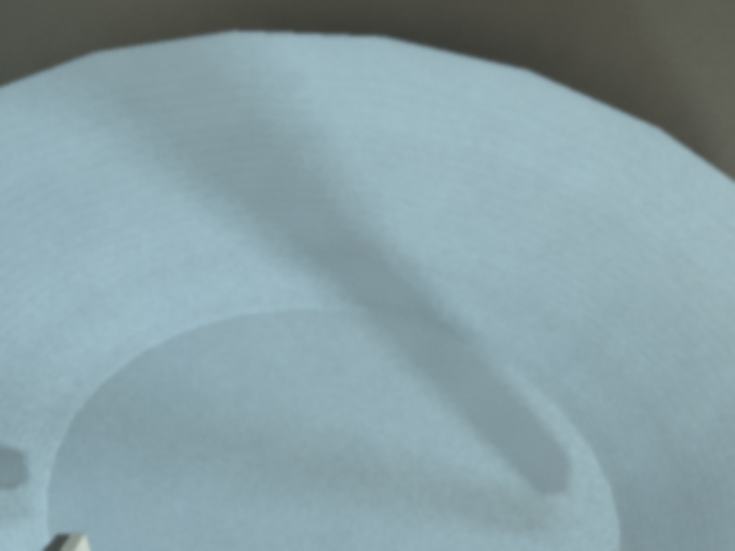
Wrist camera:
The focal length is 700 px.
Q: the depth at point x=505, y=533 (cm)? Tell me briefly.
A: Estimated at 11.2 cm.
Q: Say the depth of the plate at pixel x=342, y=413. Give it in cm. Tell me briefly.
A: Approximately 10.5 cm.
Q: Point x=44, y=476 and point x=662, y=58: which is further from the camera? Tell me briefly.
A: Point x=44, y=476, I'd say.
Q: depth from camera for point x=330, y=411
Give it in cm. Tell me briefly.
A: About 10.5 cm from the camera.
Q: What is the distance between the camera and point x=217, y=305 (cm)? Tell me briefly.
A: 9.9 cm, roughly.
Q: i need the depth for point x=342, y=335
Give it in cm. Tell me briefly.
A: It's 10.0 cm away.
Q: Give the depth of point x=473, y=409 relative to the camera. Give it in cm. Tell me briefly.
A: It's 10.3 cm away.
